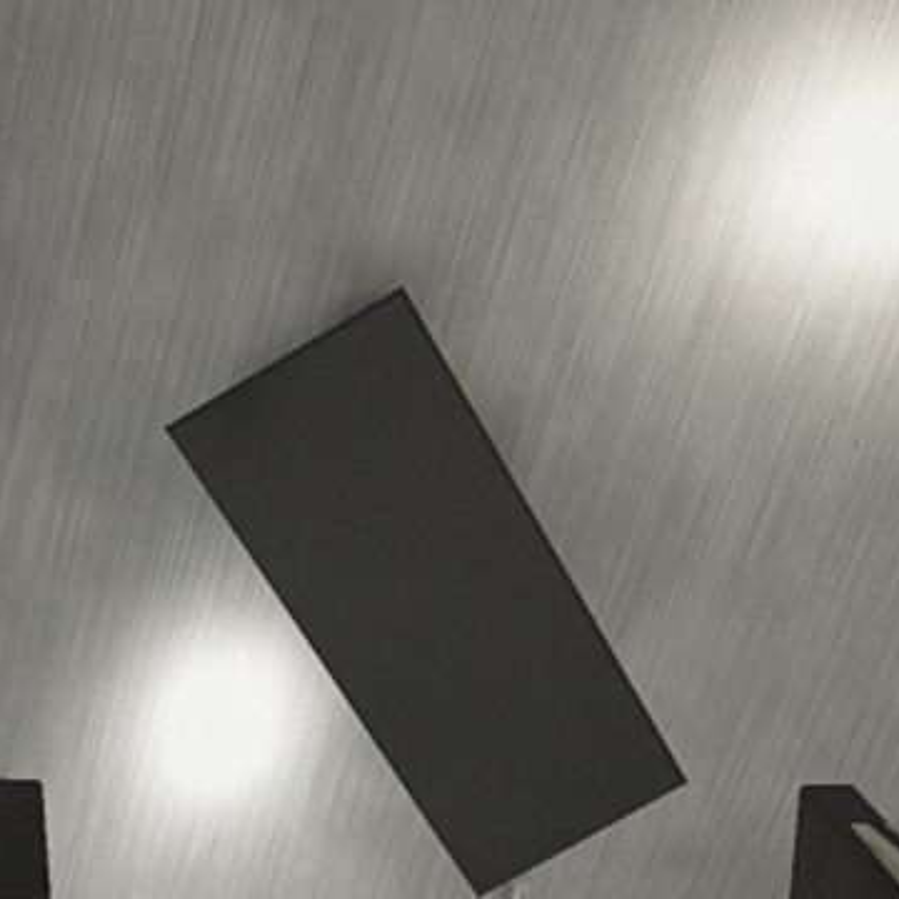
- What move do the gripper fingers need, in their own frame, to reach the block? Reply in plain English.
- Travel 0.1 inches to the right, 0.5 inches up and 2.5 inches forward.
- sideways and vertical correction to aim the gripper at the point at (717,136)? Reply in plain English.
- Jog 3.1 inches to the right and 4.5 inches up.
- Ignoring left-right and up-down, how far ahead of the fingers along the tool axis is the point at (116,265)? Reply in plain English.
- 4.8 inches from the fingertips.
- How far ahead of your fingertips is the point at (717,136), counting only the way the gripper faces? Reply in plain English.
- Roughly 5.1 inches.
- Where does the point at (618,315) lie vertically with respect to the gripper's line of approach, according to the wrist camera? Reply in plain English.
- Around 2.7 inches up, I think.
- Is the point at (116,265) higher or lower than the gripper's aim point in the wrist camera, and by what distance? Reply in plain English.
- Roughly 3.2 inches up.
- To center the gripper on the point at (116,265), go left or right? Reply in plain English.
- Left, as far as I can tell.
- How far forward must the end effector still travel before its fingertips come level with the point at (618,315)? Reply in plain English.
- Something like 5.1 inches.
